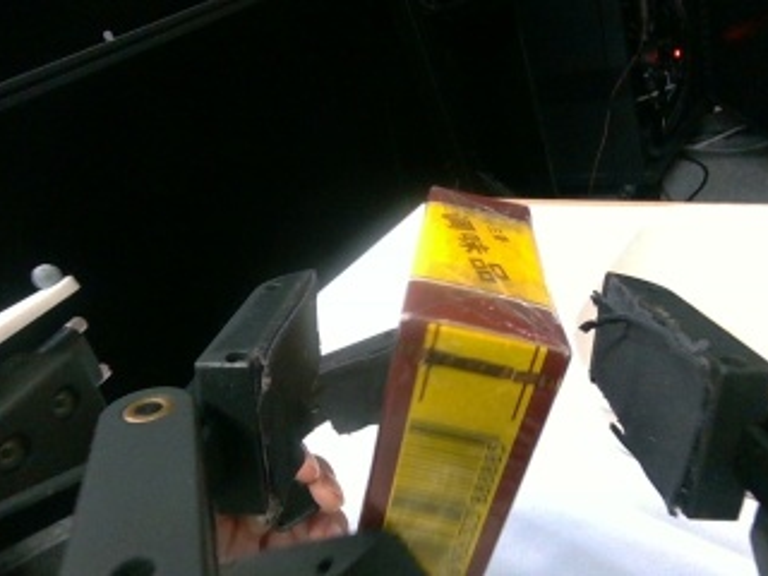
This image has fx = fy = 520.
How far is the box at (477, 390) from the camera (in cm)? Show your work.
Actual span ≈ 2.4 cm
Edge pixels: (389, 372), (551, 406)
Span in pixels = √((551 - 389)² + (406 - 372)²) = 166 px
Depth = focal length × actual span / span in pixels = 520 × 2.4 / 166 = 7.5 cm
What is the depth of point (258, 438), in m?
0.073
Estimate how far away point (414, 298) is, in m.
0.071
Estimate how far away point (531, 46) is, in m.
1.541
